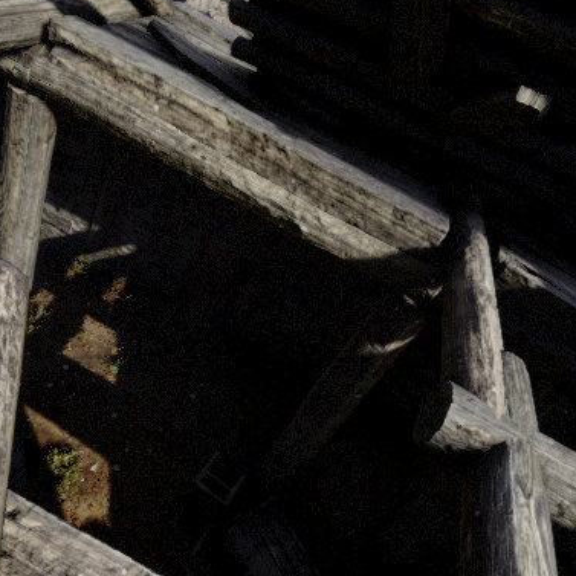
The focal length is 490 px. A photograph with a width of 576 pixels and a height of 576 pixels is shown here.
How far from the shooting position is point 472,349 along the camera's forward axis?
340 cm

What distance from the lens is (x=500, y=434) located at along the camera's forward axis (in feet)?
9.42

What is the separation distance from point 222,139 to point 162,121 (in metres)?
0.66

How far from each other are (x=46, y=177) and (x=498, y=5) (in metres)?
5.25

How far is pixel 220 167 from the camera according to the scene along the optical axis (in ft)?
15.6

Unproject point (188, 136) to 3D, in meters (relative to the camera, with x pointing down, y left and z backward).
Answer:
(-1.53, 1.00, -4.74)

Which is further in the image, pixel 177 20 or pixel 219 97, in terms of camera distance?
pixel 177 20

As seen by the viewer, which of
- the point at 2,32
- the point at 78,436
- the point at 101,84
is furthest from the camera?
the point at 78,436

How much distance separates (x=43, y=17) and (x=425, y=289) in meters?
4.68

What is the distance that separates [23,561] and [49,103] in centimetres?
487

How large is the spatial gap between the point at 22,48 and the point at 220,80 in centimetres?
198

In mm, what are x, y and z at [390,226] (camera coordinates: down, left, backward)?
(-609, -973, -4732)

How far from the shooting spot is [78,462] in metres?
6.90

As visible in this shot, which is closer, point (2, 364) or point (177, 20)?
point (2, 364)

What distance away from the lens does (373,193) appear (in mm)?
4561

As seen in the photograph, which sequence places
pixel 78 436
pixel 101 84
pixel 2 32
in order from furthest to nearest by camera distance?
1. pixel 78 436
2. pixel 101 84
3. pixel 2 32

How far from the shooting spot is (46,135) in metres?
5.35

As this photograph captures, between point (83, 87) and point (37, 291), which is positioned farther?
point (37, 291)

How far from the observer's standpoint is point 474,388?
3111mm

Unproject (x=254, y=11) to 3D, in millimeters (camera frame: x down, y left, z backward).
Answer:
(-2649, 324, -4482)

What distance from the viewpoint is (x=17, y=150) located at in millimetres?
5393

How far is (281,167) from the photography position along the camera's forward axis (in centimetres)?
465

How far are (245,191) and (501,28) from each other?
2.57 m
